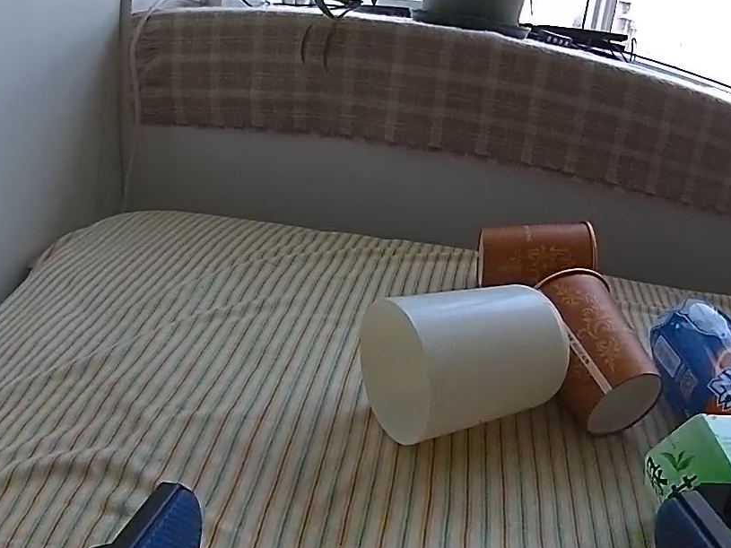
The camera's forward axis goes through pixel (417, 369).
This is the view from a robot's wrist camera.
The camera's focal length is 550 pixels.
x, y, z in centimetres of the white cup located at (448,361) relative to the camera (x right, y down, z forward)? 1.1, 1.1, 24.8
